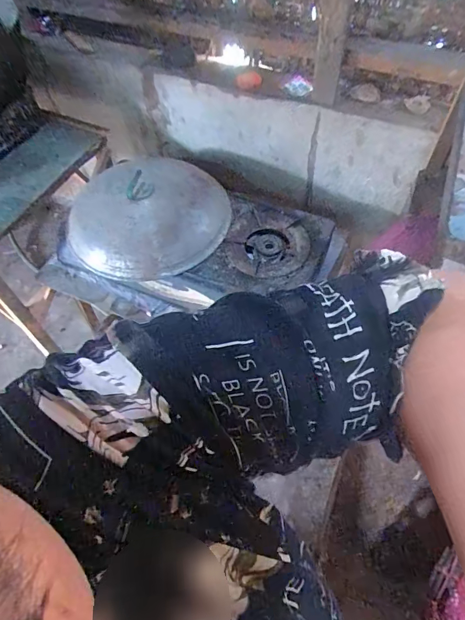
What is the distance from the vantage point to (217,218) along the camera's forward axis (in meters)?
1.094

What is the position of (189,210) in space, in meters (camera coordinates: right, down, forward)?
(-0.114, -0.266, 1.109)

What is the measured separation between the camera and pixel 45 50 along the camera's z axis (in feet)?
4.105

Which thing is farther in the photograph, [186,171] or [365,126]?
[186,171]

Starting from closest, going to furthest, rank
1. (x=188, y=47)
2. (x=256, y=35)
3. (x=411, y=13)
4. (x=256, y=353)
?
(x=256, y=353)
(x=411, y=13)
(x=256, y=35)
(x=188, y=47)

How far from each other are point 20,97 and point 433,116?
1111 mm

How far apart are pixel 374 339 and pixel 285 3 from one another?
1.117 m

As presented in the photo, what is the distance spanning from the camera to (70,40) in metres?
1.196

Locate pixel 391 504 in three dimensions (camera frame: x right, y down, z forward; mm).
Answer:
(228, 279, 596)

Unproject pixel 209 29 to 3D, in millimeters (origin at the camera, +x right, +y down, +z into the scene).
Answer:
(-60, -733, 1089)

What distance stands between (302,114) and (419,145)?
12.15 inches

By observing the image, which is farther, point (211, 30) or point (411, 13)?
point (211, 30)

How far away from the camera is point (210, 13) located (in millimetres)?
1062

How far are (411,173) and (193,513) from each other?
3.701ft

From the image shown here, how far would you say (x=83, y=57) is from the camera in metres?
1.214

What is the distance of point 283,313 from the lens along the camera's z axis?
0.226 m

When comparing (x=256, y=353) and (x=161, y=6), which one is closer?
(x=256, y=353)

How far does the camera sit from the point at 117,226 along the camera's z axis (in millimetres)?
1118

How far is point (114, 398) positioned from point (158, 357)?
0.027 metres

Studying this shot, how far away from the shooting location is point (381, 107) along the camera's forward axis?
1.085 metres

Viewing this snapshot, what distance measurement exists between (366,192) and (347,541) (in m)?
0.951

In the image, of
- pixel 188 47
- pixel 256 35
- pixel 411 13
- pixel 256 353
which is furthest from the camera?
pixel 188 47

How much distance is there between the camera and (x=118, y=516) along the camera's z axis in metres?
0.182
